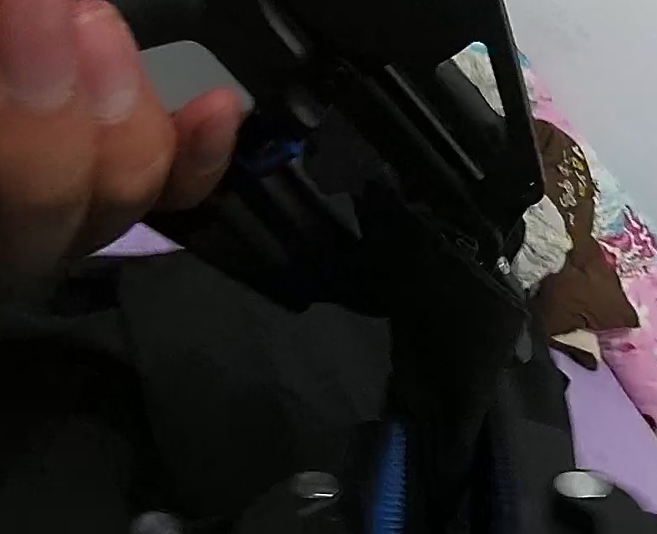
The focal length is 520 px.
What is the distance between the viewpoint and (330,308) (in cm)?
41.3

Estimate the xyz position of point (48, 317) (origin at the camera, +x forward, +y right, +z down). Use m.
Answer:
(0.247, -0.153, 0.027)

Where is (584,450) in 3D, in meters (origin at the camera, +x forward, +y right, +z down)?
(0.570, 0.318, 0.240)

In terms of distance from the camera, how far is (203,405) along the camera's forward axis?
293 millimetres

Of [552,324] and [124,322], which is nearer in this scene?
[124,322]

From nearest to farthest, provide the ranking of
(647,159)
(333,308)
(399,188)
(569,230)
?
(399,188) → (333,308) → (569,230) → (647,159)

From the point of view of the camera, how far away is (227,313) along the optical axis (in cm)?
33.8

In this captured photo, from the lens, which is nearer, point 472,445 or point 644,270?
point 472,445

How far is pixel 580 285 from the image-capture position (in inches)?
29.28

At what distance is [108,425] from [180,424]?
0.04 metres

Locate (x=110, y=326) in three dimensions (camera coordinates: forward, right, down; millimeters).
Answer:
(270, -124, 32)

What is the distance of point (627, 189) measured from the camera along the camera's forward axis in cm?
112.2

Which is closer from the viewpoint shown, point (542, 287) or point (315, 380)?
point (315, 380)

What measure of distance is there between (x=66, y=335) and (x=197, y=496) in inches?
4.36

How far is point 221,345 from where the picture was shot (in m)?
0.32

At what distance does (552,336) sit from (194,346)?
23.20 inches

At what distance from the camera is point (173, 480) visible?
0.828 ft

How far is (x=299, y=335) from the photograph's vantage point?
37.6cm

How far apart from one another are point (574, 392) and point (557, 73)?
90.3 centimetres

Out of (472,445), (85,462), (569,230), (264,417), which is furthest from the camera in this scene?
(569,230)

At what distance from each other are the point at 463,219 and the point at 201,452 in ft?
0.70

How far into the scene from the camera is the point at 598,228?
0.91 metres
